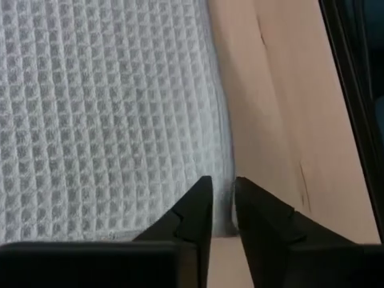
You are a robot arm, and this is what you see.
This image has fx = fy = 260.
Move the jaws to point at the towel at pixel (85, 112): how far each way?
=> left: 6.8 cm, up: 2.7 cm
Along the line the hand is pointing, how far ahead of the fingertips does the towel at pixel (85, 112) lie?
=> 3.2 cm
